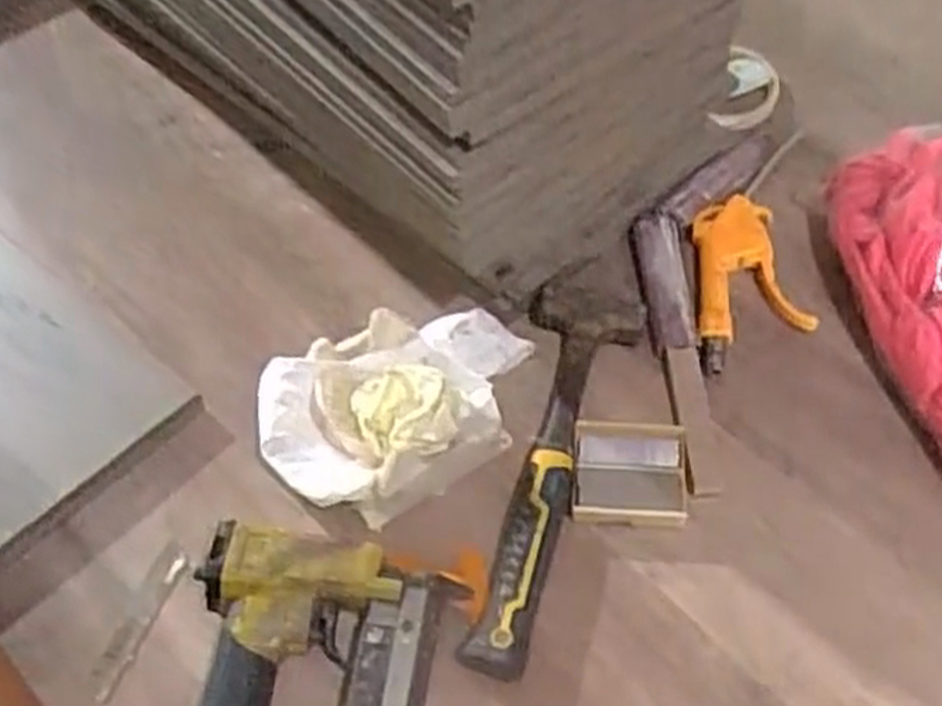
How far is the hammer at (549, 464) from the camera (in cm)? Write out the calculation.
Edges: (611, 253), (463, 665)
Actual size parallel to the image plane: about 27.8 cm
Size in the image = sqrt((611 - 463)^2 + (665 - 253)^2) = 438 px
Focal length: about 1030 px
Depth = focal length * actual size / size in the image = 1030 * 27.8 / 438 = 65.4 cm
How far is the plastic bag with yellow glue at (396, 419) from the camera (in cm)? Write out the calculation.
Edges: (256, 435), (510, 435)
Actual size parallel to the image plane: about 15.9 cm
Size in the image = 510 - 256 = 254 px
Depth = focal length * actual size / size in the image = 1030 * 15.9 / 254 = 64.5 cm
